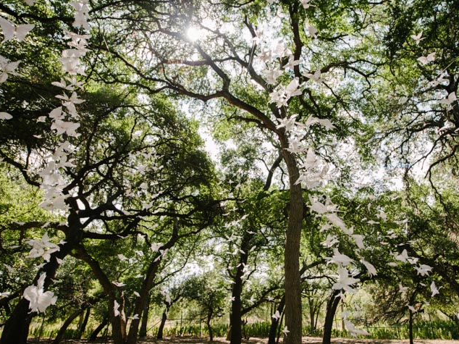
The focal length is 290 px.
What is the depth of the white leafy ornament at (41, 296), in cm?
202.9
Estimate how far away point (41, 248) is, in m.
2.545
